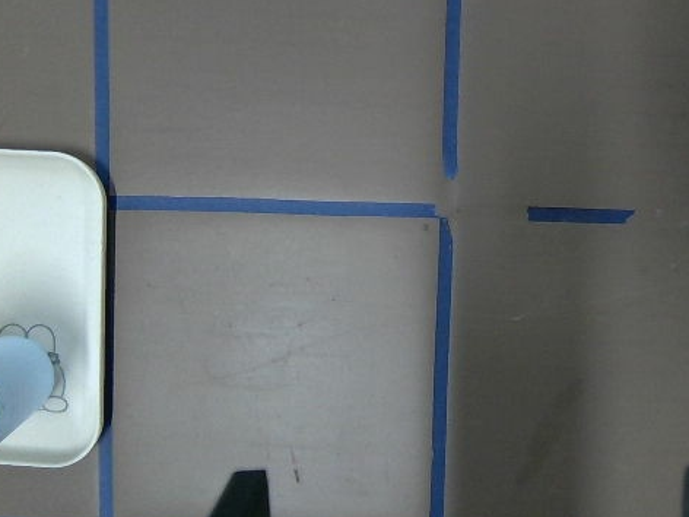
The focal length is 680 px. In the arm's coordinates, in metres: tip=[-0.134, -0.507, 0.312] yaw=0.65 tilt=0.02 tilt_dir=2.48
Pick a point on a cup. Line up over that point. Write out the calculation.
Cup: at (3, 373)
Going straight down, the gripper lands at: (447, 276)
Offset right in the image ≈ -0.277 m
Offset up in the image ≈ -0.049 m
Image right, in the arm's axes = (cos(yaw), sin(yaw)) = (cos(0.65), sin(0.65)) = (0.796, 0.605)
Image up, in the arm's axes = (-sin(yaw), cos(yaw)) = (-0.605, 0.796)
Move = offset right * image right + offset up * image up = -0.277 * (0.796, 0.605) + (-0.049) * (-0.605, 0.796) = (-0.191, -0.207) m
Target = tip + move = (-0.134, -0.507) + (-0.191, -0.207) = (-0.325, -0.714) m
Distance to move = sqrt((-0.191)^2 + (-0.207)^2) = 0.282 m
Lined up already (within 0.02 m)? 0.282 >= 0.02, so no
